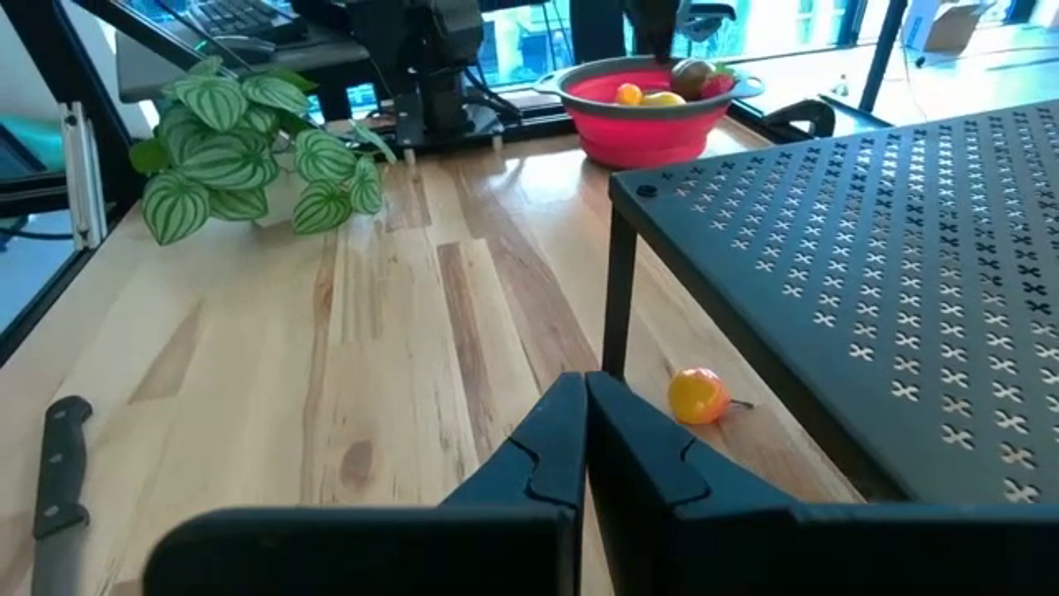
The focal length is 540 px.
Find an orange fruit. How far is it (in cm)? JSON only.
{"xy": [700, 399], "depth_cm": 29.2}
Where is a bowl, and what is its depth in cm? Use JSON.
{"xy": [634, 134], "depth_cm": 53.6}
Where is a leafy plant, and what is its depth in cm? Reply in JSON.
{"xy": [234, 123], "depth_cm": 45.0}
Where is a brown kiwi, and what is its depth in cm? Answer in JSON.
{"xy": [692, 72], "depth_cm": 57.3}
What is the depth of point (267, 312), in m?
0.417
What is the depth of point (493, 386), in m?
0.339
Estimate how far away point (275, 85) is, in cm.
48.9
